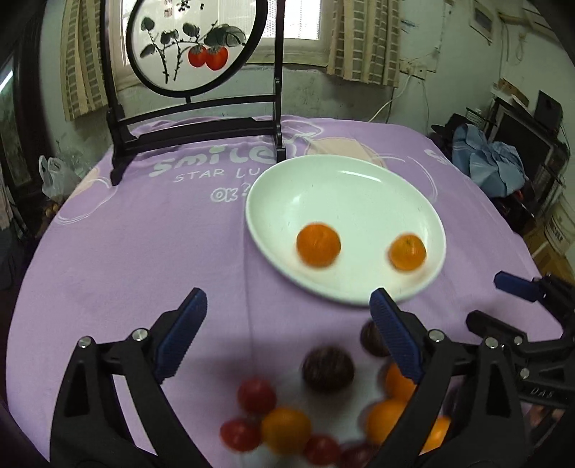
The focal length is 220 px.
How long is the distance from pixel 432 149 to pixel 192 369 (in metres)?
0.640

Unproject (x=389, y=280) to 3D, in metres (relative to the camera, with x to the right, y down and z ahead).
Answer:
(0.108, 0.055, 0.213)

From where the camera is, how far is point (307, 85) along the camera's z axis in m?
0.860

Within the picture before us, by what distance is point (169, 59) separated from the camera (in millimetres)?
270

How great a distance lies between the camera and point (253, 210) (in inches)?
9.68

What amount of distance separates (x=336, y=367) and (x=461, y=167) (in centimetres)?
107.5

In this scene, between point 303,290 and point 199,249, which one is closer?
point 303,290

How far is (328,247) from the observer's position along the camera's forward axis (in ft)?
0.682

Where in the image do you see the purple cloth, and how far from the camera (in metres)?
(143, 252), 0.226 metres

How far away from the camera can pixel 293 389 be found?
0.144 metres

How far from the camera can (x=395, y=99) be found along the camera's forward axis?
0.904 meters

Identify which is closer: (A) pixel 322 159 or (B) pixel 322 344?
(B) pixel 322 344

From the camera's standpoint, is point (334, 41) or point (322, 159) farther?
point (334, 41)

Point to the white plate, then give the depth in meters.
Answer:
[345,187], 0.324 meters

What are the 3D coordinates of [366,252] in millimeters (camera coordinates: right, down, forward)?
(91, 28, 241)

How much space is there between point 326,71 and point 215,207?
32.94 inches

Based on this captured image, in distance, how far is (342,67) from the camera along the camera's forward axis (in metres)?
0.679

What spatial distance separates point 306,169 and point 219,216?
0.148 m

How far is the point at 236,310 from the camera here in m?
0.191
